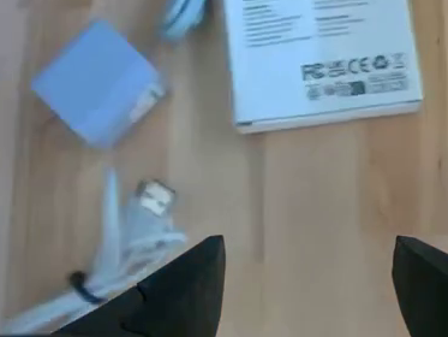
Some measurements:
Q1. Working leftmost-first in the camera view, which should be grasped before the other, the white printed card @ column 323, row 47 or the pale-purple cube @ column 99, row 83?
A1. The pale-purple cube

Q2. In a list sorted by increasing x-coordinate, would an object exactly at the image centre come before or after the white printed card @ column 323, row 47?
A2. Before

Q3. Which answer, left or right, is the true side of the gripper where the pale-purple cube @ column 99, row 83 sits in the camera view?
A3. Left

